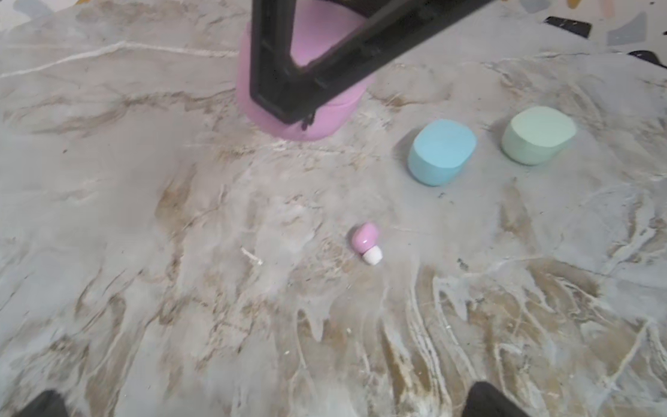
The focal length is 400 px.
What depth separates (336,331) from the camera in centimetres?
25.4

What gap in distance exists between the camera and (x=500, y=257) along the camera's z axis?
31.0 cm

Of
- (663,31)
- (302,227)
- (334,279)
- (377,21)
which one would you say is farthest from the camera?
(663,31)

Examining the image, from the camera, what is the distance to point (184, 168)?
308mm

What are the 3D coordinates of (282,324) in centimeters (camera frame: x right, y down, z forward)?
(-3.3, 6.6, 24.9)

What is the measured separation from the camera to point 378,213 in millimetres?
315

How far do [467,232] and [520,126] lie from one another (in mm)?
109

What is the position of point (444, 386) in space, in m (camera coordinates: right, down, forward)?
(0.060, 0.093, 0.247)

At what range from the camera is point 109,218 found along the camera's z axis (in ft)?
0.882

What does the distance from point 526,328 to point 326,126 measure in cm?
21.5

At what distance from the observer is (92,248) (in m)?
0.253

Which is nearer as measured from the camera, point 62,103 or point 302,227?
point 302,227

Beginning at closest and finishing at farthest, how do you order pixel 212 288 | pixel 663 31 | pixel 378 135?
pixel 212 288 < pixel 378 135 < pixel 663 31

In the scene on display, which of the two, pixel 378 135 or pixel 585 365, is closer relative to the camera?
pixel 585 365

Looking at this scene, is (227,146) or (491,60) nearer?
(227,146)

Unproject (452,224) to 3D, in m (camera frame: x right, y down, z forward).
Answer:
(0.085, 0.011, 0.321)

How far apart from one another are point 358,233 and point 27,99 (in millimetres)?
322

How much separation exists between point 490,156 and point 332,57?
1.018 feet

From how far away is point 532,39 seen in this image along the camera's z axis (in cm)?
51.6

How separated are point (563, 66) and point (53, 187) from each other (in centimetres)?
52.4

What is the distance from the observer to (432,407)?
0.784ft

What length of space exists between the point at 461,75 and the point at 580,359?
10.97 inches

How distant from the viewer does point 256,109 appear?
0.393 feet
